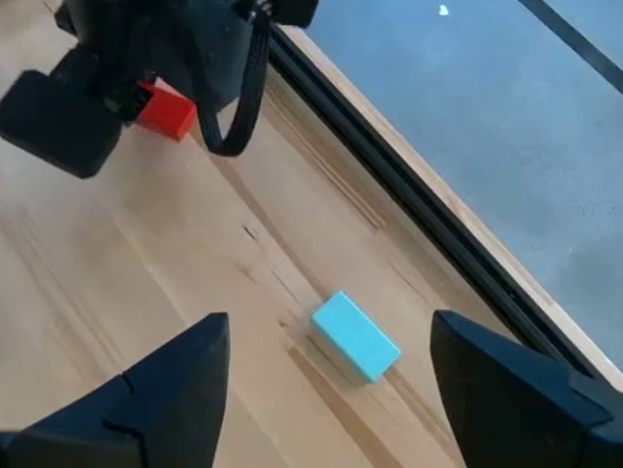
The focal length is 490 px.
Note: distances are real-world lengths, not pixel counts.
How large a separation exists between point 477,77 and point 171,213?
142.2cm

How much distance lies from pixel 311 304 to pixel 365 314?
0.040 metres

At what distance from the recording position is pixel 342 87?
0.412m

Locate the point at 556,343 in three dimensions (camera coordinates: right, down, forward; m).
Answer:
(0.176, 0.079, 0.354)

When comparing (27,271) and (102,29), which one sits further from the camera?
(27,271)

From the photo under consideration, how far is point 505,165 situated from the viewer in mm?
1451

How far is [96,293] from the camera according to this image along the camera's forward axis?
0.338 meters

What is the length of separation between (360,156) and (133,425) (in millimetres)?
354

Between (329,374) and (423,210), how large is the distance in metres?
0.144

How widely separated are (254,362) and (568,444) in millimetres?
289

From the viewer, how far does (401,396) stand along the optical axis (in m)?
0.337

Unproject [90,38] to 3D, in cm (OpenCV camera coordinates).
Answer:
(-11.8, -10.5, 25.5)

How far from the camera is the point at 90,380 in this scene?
0.318 meters

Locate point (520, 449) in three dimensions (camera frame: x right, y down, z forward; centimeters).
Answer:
(3.1, 3.2, 7.2)

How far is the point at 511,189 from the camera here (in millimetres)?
1424

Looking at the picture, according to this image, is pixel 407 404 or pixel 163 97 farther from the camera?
pixel 163 97

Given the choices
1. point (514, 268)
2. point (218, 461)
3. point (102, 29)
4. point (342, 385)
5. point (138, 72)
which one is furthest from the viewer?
point (514, 268)

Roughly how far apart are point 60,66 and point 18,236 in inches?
5.57

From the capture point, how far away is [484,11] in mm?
1654

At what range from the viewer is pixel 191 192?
374 mm

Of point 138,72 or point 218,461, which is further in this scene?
point 218,461

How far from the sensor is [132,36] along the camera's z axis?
0.838 feet

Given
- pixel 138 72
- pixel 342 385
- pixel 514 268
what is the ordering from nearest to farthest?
pixel 138 72 < pixel 342 385 < pixel 514 268
